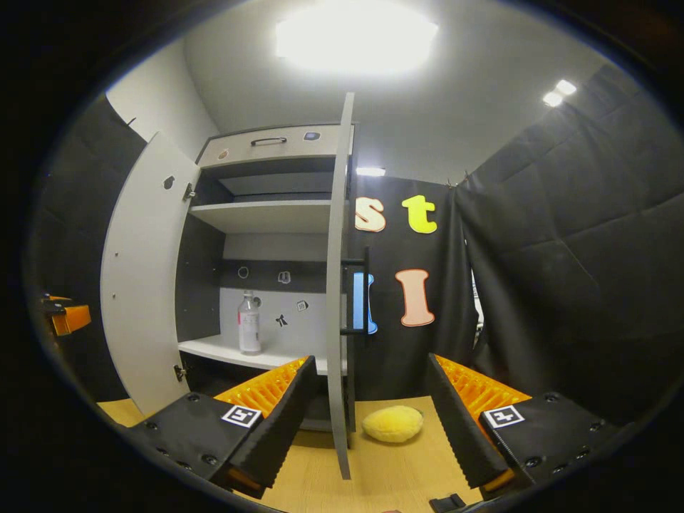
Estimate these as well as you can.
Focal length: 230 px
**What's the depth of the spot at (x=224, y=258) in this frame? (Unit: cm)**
84.8

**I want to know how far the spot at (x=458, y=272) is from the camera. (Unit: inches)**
39.6

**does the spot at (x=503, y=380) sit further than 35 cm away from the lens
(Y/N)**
Y

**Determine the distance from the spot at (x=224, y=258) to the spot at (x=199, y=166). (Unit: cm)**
42.7

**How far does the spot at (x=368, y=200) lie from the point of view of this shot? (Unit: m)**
1.118

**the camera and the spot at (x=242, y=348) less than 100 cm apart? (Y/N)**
Y

